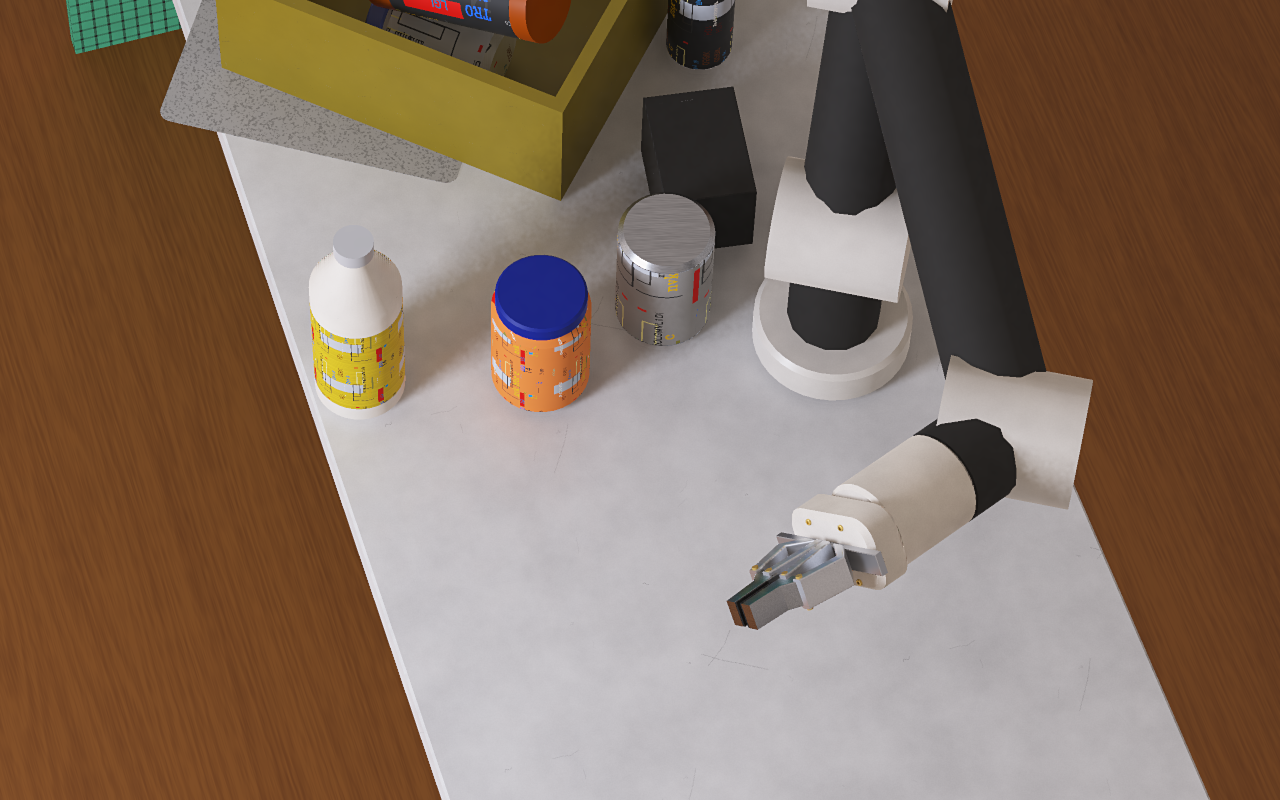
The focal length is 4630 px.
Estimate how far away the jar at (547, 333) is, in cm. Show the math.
Physical span: about 7.4 cm
Edges: (491, 333), (590, 333)
Apparent span = 590 - 491 = 99 px
Distance = focal length * physical span / apparent span = 4630 * 7.4 / 99 = 346.1 cm
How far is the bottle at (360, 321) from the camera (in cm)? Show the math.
Physical span: about 6.8 cm
Edges: (311, 324), (403, 320)
Apparent span = sqrt((403 - 311)^2 + (324 - 320)^2) = 92 px
Distance = focal length * physical span / apparent span = 4630 * 6.8 / 92 = 342.2 cm
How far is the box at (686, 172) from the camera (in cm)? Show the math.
Physical span: about 8.4 cm
Edges: (647, 180), (749, 160)
Apparent span = sqrt((749 - 647)^2 + (180 - 160)^2) = 104 px
Distance = focal length * physical span / apparent span = 4630 * 8.4 / 104 = 374.0 cm
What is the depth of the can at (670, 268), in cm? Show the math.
Physical span: about 7.3 cm
Edges: (616, 267), (712, 270)
Apparent span = sqrt((712 - 616)^2 + (270 - 267)^2) = 96 px
Distance = focal length * physical span / apparent span = 4630 * 7.3 / 96 = 352.1 cm
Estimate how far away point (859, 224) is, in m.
3.42
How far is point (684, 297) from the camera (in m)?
3.52
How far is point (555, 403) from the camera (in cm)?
353.0
